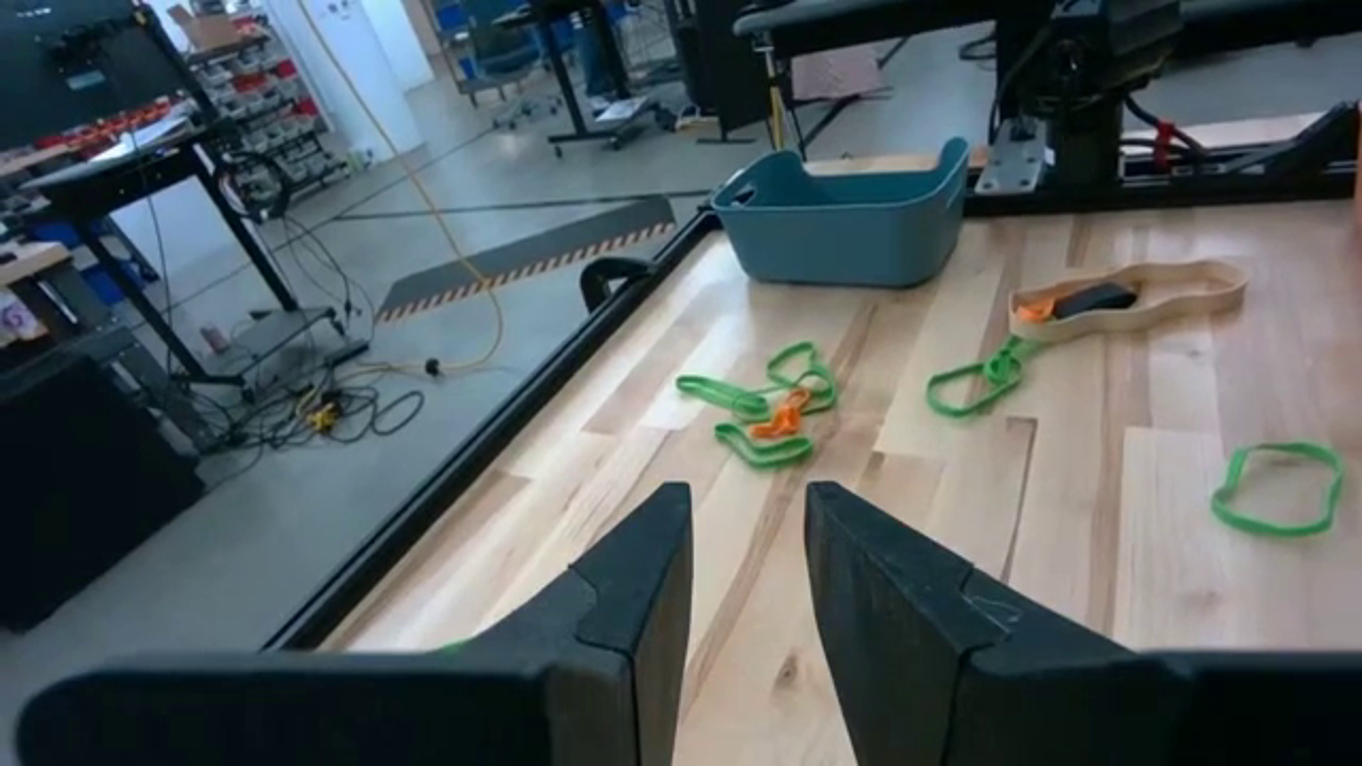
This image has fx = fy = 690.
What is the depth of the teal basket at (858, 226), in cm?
56.1
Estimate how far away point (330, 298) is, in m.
3.399
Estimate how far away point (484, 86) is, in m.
5.517
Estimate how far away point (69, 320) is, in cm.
232.4
